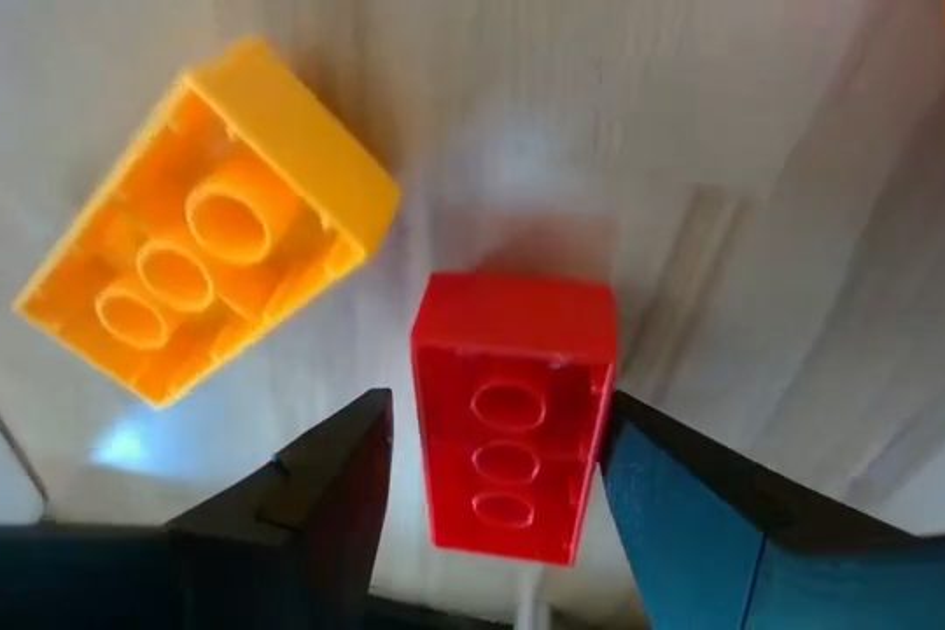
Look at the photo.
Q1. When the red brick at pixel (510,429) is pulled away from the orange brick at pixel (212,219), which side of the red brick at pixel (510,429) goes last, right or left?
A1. left

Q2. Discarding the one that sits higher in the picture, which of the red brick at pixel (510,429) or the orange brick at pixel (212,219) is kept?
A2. the red brick

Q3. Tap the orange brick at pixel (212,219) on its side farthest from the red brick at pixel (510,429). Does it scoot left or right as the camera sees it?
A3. right

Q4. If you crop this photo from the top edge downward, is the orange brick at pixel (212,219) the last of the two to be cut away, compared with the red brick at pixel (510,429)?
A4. no

